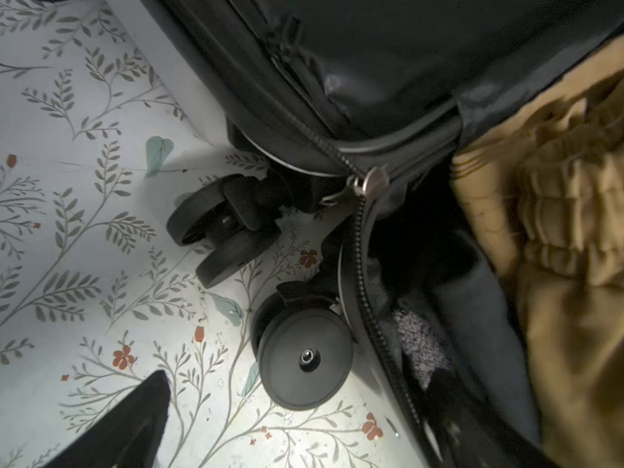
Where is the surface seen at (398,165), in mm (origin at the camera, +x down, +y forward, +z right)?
(-25, 104, 33)

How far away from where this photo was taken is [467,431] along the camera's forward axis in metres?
0.075

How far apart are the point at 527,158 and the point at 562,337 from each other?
0.223 ft

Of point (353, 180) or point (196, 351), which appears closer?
point (353, 180)

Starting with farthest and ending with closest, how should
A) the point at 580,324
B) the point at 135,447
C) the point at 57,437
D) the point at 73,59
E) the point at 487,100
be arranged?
the point at 73,59
the point at 57,437
the point at 487,100
the point at 580,324
the point at 135,447

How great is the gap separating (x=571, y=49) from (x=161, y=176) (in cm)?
25.6

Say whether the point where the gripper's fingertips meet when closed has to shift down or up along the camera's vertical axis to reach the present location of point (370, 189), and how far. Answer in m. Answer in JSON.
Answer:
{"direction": "up", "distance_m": 0.066}

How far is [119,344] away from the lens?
16.3cm

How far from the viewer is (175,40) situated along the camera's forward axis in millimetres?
94

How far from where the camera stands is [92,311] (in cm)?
16.2

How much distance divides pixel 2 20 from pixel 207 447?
12.24 inches

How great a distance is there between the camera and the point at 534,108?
135 millimetres

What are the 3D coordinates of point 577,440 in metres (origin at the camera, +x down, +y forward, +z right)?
(0.071, 0.101, 0.097)

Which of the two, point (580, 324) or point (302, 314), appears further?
point (302, 314)

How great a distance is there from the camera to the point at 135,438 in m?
0.073

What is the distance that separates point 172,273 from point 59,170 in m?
0.101

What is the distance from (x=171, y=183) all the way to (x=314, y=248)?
0.116 m

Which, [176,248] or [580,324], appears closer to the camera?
[580,324]

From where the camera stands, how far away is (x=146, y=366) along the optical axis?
0.543 feet

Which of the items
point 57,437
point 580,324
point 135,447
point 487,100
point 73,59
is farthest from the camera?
point 73,59

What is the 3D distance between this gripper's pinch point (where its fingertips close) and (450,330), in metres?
0.065

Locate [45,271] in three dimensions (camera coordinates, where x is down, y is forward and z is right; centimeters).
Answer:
(2.2, 15.8, -17.1)

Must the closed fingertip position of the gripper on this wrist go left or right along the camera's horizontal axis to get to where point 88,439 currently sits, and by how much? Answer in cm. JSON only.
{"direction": "left", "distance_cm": 4.9}

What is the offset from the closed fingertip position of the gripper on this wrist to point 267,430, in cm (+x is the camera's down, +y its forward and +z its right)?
(7.6, 8.5, -2.5)

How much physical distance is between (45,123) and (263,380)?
21.7 centimetres

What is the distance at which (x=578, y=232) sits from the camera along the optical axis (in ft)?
0.316

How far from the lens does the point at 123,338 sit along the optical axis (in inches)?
6.47
